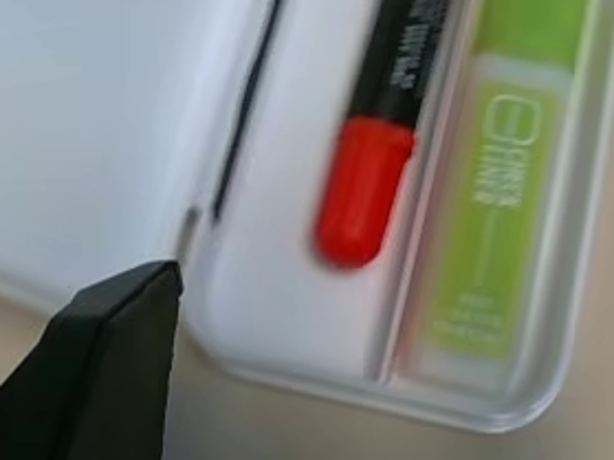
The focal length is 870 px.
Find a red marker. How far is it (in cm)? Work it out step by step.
Position in the image: (370, 157)
Edge pixels: (376, 29), (437, 48)
Size in pixels = sqrt((437 - 376)**2 + (48 - 29)**2) = 64 px
Physical size ~ 1.5 cm
Depth = focal length * physical size / size in pixels = 870 * 1.5 / 64 = 20.4 cm
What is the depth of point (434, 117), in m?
0.212
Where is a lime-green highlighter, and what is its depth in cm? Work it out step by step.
Position in the image: (507, 146)
Edge pixels: (449, 154), (555, 176)
Size in pixels = sqrt((555 - 449)**2 + (176 - 154)**2) = 108 px
Physical size ~ 2.5 cm
Depth = focal length * physical size / size in pixels = 870 * 2.5 / 108 = 20.1 cm
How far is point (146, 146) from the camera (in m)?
0.189
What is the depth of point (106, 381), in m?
0.093
